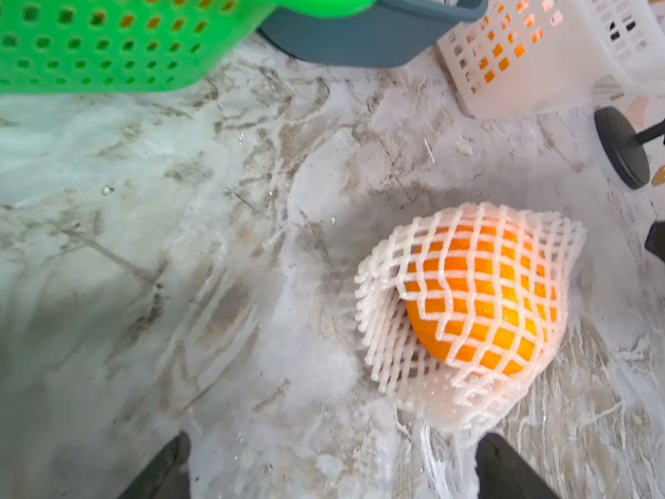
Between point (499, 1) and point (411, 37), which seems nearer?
point (411, 37)

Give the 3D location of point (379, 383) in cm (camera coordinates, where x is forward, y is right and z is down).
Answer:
(18.8, 2.1, 5.7)

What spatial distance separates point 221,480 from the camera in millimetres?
140

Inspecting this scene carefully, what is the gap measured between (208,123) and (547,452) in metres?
0.261

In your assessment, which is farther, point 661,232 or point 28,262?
point 661,232

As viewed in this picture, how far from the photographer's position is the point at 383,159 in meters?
0.240

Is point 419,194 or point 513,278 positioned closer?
point 513,278

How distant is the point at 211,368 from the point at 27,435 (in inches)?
2.11

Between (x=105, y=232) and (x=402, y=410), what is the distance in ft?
0.479

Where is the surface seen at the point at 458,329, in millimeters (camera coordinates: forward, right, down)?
(167, 51, 30)

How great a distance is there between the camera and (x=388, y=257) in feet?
0.604

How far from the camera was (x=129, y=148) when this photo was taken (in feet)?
0.498

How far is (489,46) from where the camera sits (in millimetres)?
269

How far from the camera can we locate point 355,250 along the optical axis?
0.675ft

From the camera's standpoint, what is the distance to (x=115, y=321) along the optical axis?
13.4 centimetres

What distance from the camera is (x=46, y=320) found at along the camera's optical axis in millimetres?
123

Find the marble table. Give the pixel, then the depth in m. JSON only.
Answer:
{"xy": [12, 260], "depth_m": 0.122}

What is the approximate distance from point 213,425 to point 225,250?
0.060 metres
